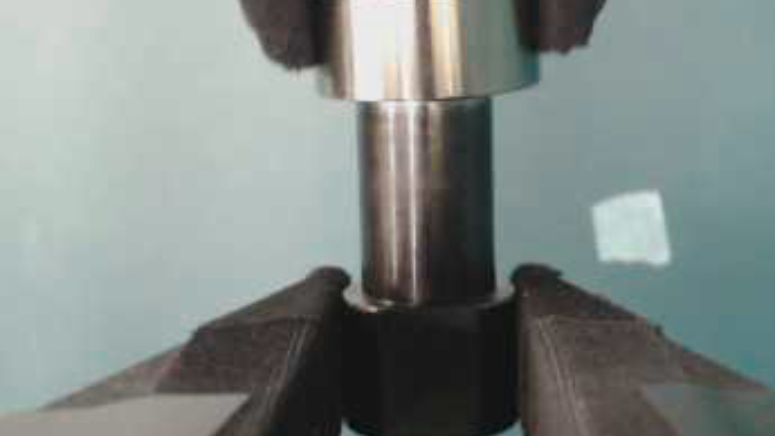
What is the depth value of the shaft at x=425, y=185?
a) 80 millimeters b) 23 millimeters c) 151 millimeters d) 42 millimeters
c) 151 millimeters
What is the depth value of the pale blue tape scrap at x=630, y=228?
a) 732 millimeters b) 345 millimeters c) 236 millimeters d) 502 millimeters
c) 236 millimeters
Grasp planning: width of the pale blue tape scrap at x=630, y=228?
12 millimeters.
